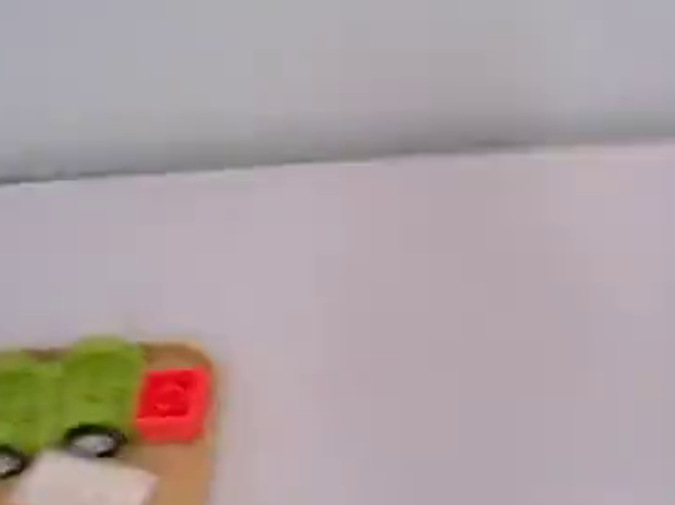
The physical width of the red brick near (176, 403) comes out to 3.7 cm.
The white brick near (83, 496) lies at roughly 33.9 cm from the camera.
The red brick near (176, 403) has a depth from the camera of 36.0 cm.
